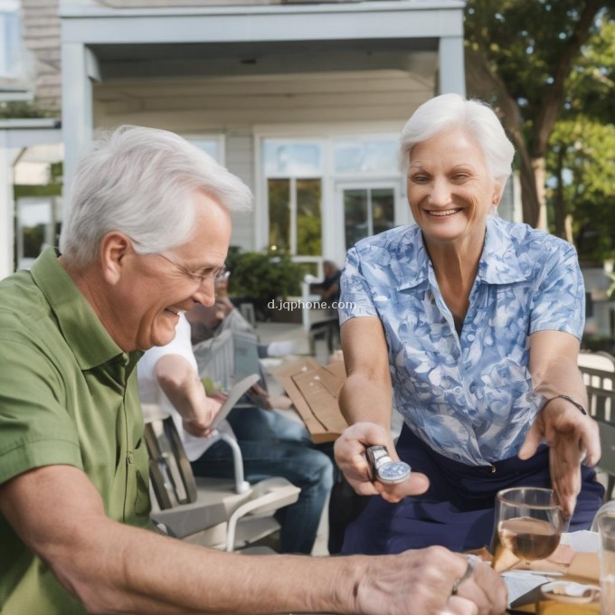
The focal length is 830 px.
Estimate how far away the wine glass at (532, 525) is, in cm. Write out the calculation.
Opposite edges: (508, 488), (508, 570)
Physical size ~ 14.5 cm
Size in the image = 570 - 488 = 82 px
Distance from the camera = focal length * physical size / size in the image = 830 * 14.5 / 82 = 146.8 cm
